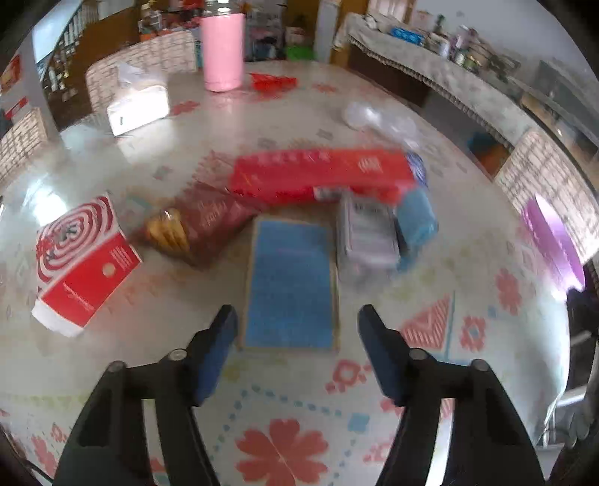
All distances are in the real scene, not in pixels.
Operator: Can you estimate how far the spot at <217, 264> is from the spot at <440, 124>? Roughly is fine.
Robot: 1889mm
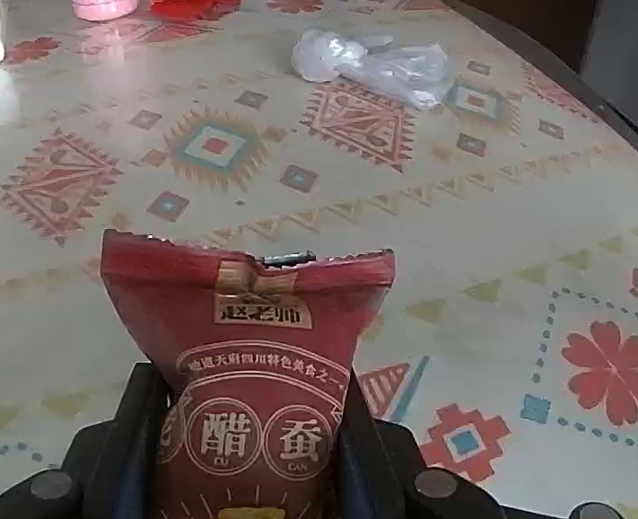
Operator: Can you estimate how far the spot at <100, 56> is from the spot at <636, 471>? Roughly is fine.
Robot: 453mm
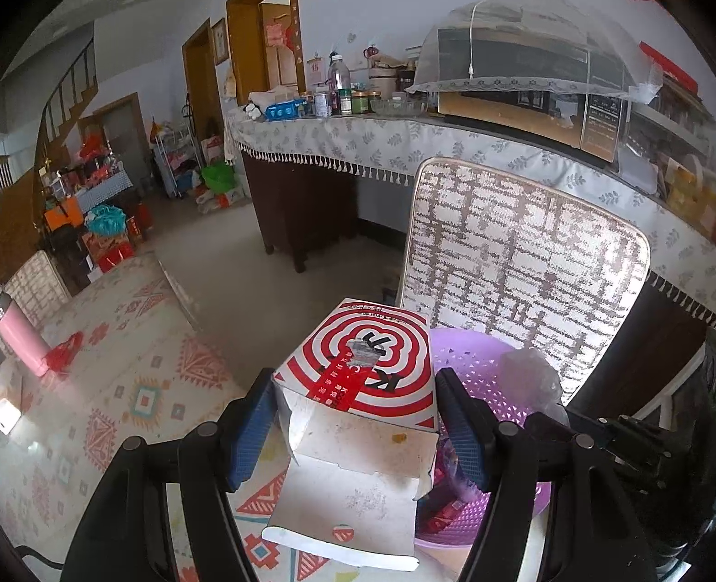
Operator: Can you estimate how far the spot at <514, 477> is from the spot at <307, 387>? Roughly is fine.
Robot: 76mm
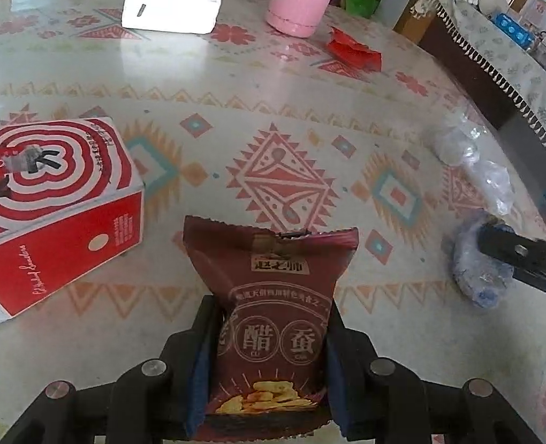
Operator: Can you estimate how far the spot at <479, 86> is from the spot at <10, 307>? Roughly is fine.
Robot: 1556mm
